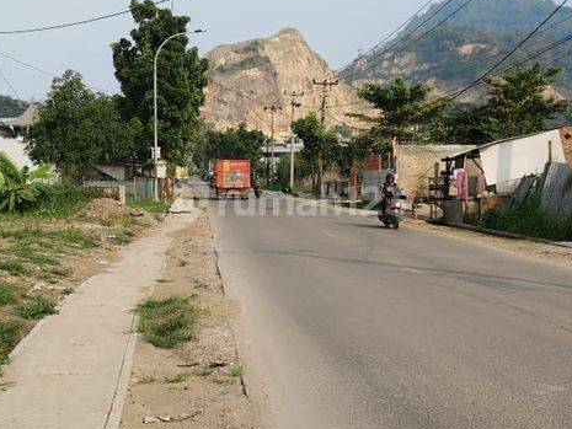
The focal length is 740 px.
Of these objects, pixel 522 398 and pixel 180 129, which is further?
pixel 180 129

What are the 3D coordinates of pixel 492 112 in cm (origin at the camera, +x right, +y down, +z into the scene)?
(1302, -644, 4643)

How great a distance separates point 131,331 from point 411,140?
1582 inches

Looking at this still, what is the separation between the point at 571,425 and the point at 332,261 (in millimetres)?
10153

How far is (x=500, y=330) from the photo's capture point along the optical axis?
7961 millimetres

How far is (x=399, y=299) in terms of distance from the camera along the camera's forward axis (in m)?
10.2

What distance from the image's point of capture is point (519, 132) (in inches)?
1783

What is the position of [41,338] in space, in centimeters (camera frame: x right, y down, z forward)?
(-250, 127, 759)

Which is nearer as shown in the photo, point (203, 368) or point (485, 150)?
point (203, 368)

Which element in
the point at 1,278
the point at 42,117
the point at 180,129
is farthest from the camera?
the point at 180,129

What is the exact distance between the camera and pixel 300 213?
35034 mm

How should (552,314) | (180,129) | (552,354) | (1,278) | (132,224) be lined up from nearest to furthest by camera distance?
(552,354) < (552,314) < (1,278) < (132,224) < (180,129)

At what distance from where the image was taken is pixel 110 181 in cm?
4398

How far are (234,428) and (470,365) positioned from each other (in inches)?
92.6

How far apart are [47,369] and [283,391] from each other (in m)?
2.09

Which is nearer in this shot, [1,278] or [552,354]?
[552,354]

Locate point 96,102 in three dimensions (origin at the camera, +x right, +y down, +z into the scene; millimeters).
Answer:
(-9279, -5485, 36159)

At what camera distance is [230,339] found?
8054 millimetres

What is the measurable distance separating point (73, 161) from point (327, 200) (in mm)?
21658

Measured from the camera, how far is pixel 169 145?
4458cm

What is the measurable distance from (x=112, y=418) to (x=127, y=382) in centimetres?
97

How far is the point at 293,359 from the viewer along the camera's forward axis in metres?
7.10

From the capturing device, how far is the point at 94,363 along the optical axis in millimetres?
6726
